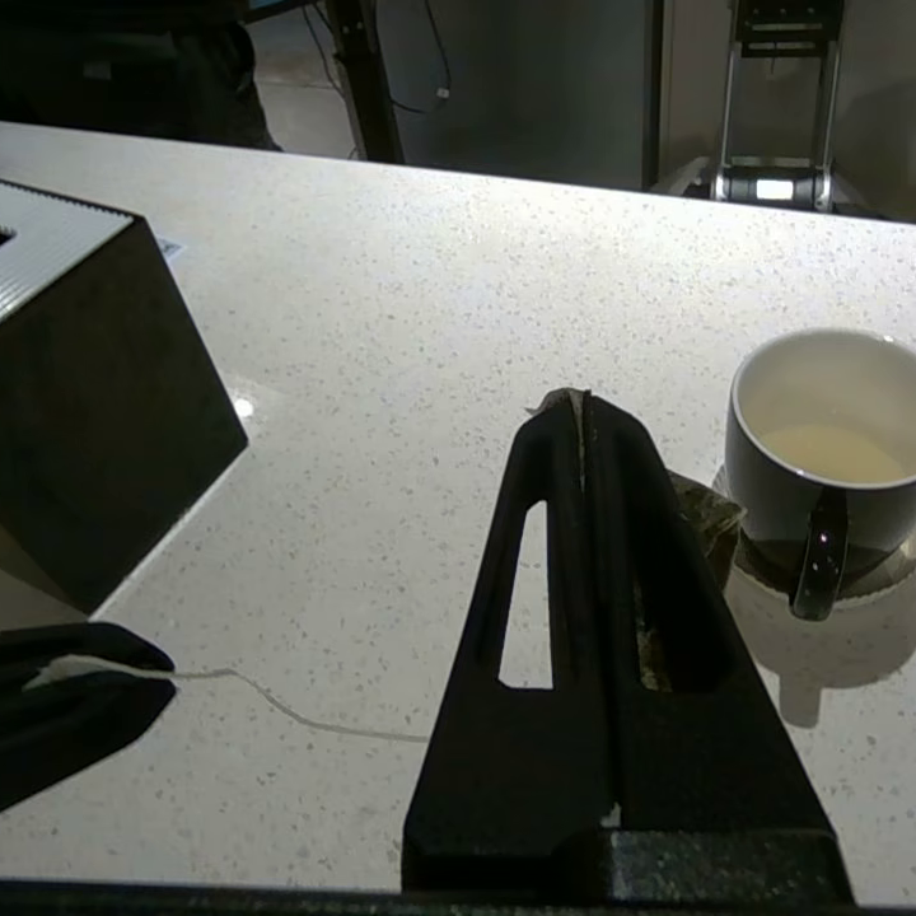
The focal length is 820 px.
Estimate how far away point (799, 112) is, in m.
1.435
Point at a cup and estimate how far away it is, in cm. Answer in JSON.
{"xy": [846, 421], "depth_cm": 35.9}
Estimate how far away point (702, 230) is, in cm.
56.5
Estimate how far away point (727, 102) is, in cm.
122.2
